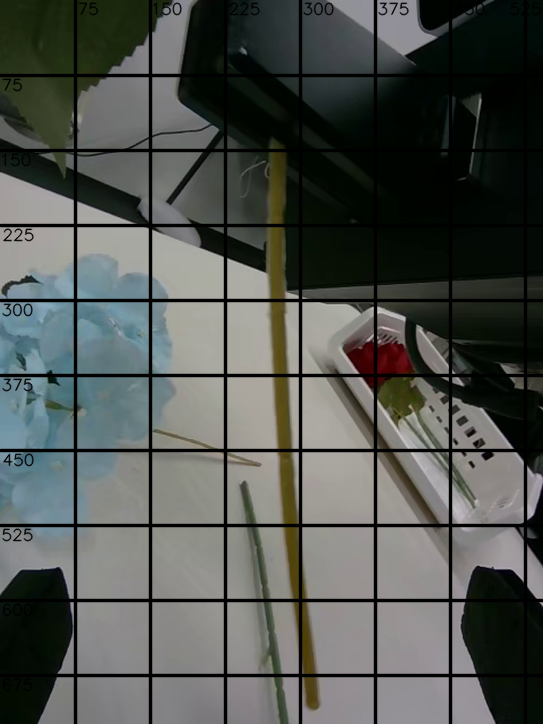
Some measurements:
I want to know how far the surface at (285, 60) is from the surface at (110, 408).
About 208 millimeters.
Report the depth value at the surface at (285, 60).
About 78 millimeters.
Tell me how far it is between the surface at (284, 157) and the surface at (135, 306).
About 196 millimeters.
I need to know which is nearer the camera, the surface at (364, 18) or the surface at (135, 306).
The surface at (135, 306).
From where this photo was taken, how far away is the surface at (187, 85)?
About 81 millimeters.
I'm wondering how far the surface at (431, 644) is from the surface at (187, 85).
About 534 millimeters.
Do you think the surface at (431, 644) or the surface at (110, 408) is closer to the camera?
The surface at (110, 408).
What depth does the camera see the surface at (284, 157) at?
About 94 millimeters.
